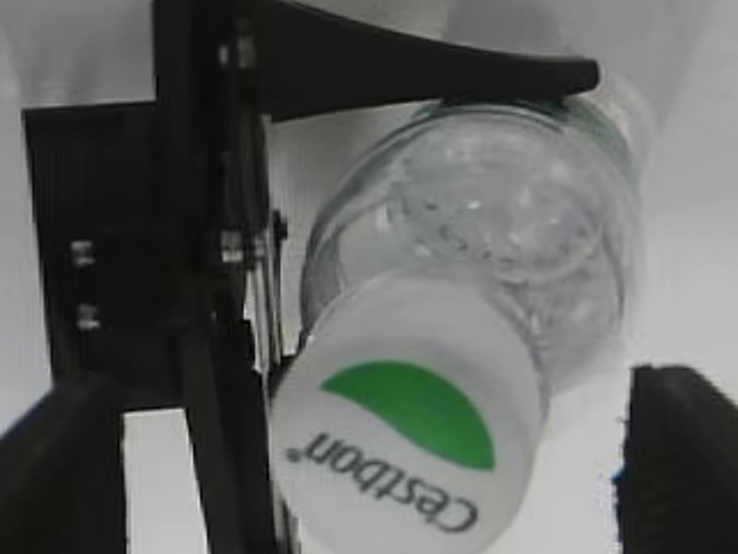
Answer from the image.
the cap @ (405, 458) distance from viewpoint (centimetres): 13.1
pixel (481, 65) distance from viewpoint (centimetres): 22.7
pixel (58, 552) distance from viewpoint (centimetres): 10.1
